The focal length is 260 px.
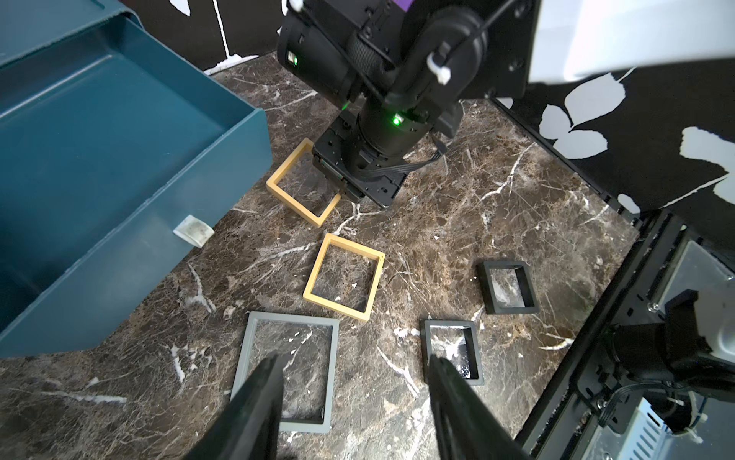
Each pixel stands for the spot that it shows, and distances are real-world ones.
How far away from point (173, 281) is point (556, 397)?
1.683ft

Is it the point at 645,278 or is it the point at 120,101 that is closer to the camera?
the point at 120,101

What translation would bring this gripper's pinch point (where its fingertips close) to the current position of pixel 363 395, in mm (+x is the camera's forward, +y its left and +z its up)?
(213, -4, -143)

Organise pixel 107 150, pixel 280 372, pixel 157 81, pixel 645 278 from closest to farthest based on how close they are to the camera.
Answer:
pixel 280 372 → pixel 107 150 → pixel 157 81 → pixel 645 278

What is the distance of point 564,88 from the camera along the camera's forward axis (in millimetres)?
515

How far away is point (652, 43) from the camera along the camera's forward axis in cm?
10.5

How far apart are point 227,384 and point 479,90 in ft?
1.18

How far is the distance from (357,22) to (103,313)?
0.24 m

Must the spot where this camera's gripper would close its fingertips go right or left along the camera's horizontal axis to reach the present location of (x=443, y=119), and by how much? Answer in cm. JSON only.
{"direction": "right", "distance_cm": 5.9}

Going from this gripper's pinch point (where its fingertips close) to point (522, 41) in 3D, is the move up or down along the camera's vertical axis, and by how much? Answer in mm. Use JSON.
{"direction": "up", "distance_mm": 127}

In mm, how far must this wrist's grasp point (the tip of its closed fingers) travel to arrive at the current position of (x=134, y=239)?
152

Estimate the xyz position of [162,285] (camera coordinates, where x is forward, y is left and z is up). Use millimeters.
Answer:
(327, 251, -74)

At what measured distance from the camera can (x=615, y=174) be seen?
1.713 ft

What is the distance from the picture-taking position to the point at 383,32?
16.6 centimetres

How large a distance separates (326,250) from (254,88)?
33.0cm

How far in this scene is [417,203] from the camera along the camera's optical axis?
1.402 ft

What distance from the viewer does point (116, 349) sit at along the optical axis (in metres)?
0.29

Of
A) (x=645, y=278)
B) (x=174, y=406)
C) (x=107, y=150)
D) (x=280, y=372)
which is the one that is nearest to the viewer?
(x=280, y=372)

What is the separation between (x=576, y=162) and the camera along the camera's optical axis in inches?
22.19

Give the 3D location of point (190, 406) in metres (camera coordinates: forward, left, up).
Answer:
(0.282, 0.186, -0.188)

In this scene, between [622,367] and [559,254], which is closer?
[622,367]

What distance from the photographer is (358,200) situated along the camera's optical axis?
297 millimetres

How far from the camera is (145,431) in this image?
0.27 m

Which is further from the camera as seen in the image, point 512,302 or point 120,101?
point 512,302

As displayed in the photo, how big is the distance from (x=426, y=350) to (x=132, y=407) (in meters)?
0.33

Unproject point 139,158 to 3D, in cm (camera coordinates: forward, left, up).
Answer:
(22.4, 19.2, 5.3)

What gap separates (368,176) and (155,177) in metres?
0.19
